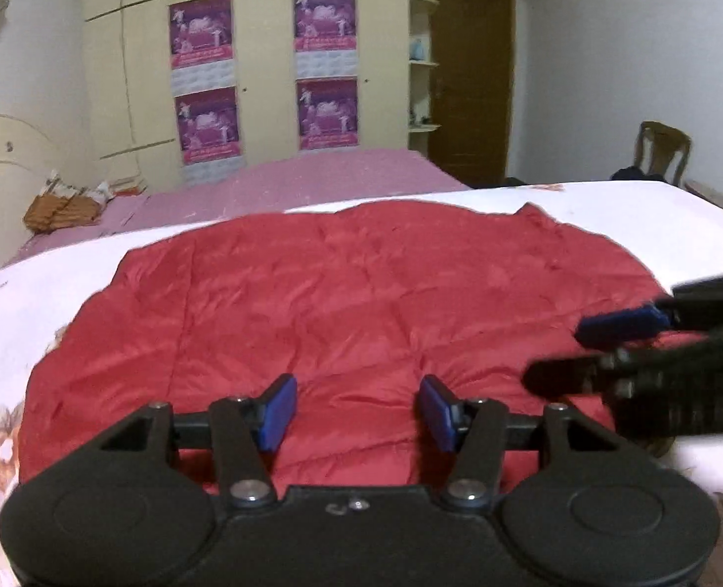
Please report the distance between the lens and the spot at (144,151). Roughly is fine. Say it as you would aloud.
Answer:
one hundred ninety centimetres
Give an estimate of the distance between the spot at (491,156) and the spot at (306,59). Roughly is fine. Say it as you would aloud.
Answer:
one hundred ninety-one centimetres
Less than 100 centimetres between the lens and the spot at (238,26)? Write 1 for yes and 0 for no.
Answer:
0
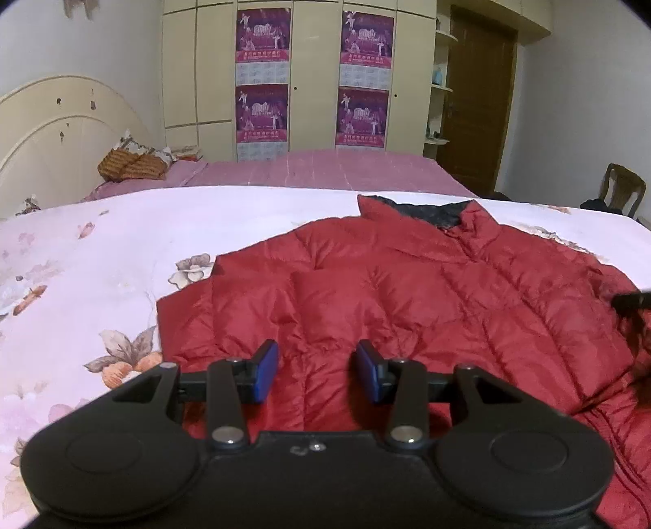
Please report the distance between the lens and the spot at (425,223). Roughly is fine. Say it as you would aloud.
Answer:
thirty-one centimetres
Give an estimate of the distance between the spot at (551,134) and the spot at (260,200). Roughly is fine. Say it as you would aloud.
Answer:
three hundred two centimetres
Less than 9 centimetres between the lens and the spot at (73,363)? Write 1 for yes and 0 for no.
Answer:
0
